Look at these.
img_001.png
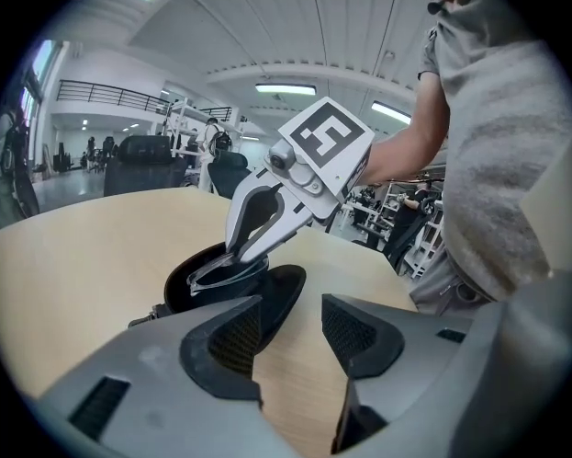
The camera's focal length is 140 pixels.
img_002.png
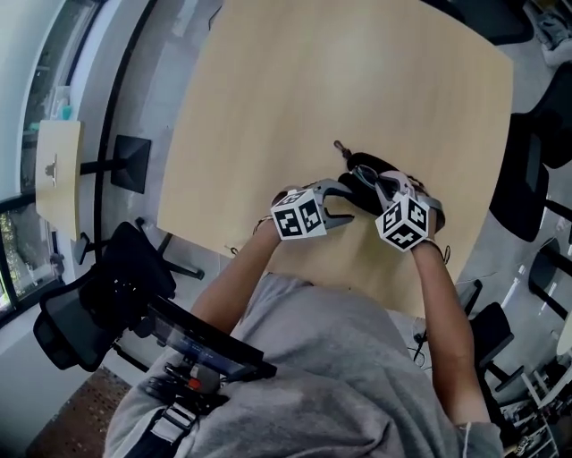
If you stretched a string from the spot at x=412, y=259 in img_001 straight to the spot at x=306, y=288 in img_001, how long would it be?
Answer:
334.1 cm
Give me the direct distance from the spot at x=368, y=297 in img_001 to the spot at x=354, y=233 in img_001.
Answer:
391.8 cm
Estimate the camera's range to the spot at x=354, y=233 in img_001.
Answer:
373.0 cm
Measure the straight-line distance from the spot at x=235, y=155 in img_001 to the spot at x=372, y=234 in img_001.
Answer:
136.5 cm
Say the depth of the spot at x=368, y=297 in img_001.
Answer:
25.2 cm
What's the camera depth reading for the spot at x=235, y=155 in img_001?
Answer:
115.2 cm
